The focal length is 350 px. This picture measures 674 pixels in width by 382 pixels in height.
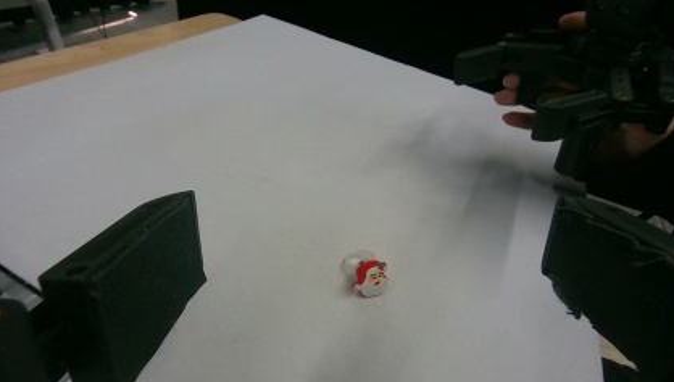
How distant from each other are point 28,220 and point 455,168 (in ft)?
1.090

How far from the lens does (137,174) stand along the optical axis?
10.34 inches

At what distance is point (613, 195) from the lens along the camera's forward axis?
0.336 metres

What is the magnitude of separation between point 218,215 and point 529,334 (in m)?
0.218

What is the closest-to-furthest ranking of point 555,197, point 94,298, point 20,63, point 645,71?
point 94,298 → point 645,71 → point 555,197 → point 20,63

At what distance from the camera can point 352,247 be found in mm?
245

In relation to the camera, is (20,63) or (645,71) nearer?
(645,71)

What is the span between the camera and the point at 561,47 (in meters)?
0.263

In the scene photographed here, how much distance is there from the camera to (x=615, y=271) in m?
0.066

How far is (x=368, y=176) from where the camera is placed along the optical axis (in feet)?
1.004

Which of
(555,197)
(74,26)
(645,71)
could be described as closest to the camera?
(645,71)

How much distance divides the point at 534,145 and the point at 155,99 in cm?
40.9

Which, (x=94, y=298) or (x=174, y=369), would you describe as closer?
(x=94, y=298)

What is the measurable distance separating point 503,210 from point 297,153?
187mm

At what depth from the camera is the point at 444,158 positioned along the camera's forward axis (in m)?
0.347

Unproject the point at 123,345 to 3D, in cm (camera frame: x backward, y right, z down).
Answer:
(-6.1, -3.7, 2.7)

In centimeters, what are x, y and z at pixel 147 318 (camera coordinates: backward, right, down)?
(-6.7, -3.6, 2.5)

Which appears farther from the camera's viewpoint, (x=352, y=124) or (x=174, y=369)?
(x=352, y=124)

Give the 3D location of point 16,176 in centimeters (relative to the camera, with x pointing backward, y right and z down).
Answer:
(-24.1, -22.1, -1.0)

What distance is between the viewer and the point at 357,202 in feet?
0.915

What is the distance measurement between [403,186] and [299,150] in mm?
99

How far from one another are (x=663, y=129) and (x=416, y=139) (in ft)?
0.649

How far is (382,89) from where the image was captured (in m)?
0.439
